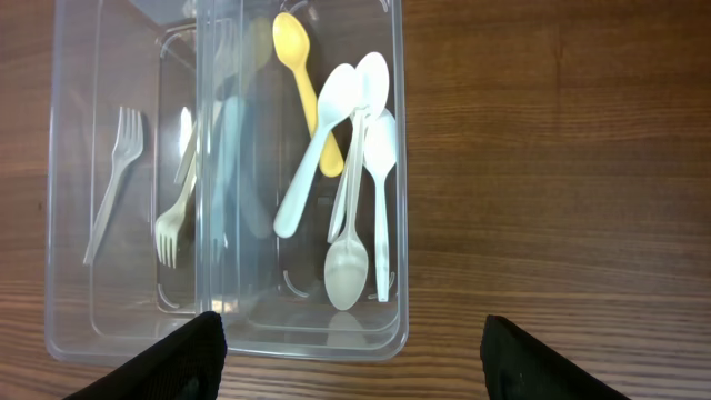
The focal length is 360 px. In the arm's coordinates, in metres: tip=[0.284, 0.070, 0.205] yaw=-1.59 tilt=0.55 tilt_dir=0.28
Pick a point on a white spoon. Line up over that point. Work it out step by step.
White spoon: at (339, 98)
Where the gripper would land: (398, 265)
Gap right in the image ≈ -0.048 m
Gap up in the image ≈ 0.140 m
Image right, in the arm's axes = (cos(yaw), sin(yaw)) = (cos(-1.59), sin(-1.59)) = (-0.019, -1.000)
Image up, in the arm's axes = (-sin(yaw), cos(yaw)) = (1.000, -0.019)
Move = gap right * image right + gap up * image up = -0.048 * (-0.019, -1.000) + 0.140 * (1.000, -0.019) = (0.141, 0.045) m
Target = tip + move = (0.284, 0.070) + (0.141, 0.045) = (0.425, 0.115) m
Distance to move = sqrt(0.141^2 + 0.045^2) = 0.148 m
Lined up before the move (within 0.02 m)? 0.148 >= 0.02, so no
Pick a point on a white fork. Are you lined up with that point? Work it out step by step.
White fork: at (129, 135)
Where the gripper would land: (398, 265)
Gap right in the image ≈ -0.280 m
Gap up in the image ≈ 0.128 m
Image right, in the arm's axes = (cos(yaw), sin(yaw)) = (cos(-1.59), sin(-1.59)) = (-0.019, -1.000)
Image up, in the arm's axes = (-sin(yaw), cos(yaw)) = (1.000, -0.019)
Move = gap right * image right + gap up * image up = -0.280 * (-0.019, -1.000) + 0.128 * (1.000, -0.019) = (0.133, 0.278) m
Target = tip + move = (0.284, 0.070) + (0.133, 0.278) = (0.417, 0.348) m
Distance to move = sqrt(0.133^2 + 0.278^2) = 0.308 m
Lined up (within 0.02 m)? 0.308 >= 0.02, so no
